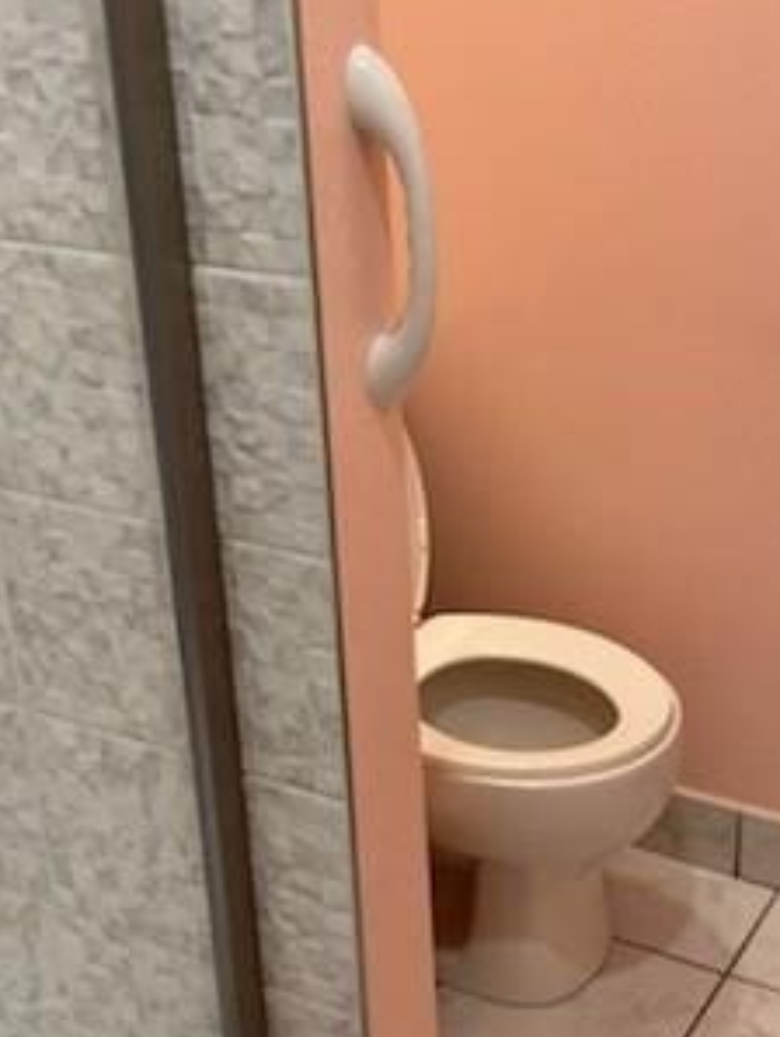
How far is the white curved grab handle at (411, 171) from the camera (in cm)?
137.3
